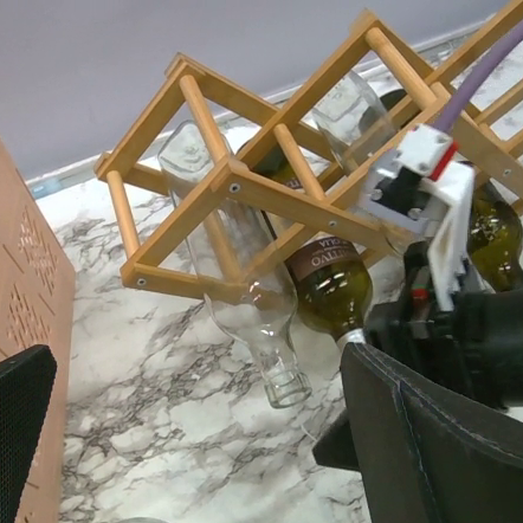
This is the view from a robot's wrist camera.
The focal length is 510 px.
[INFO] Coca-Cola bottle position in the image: Coca-Cola bottle not found
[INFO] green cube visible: no
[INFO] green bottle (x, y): <330, 290>
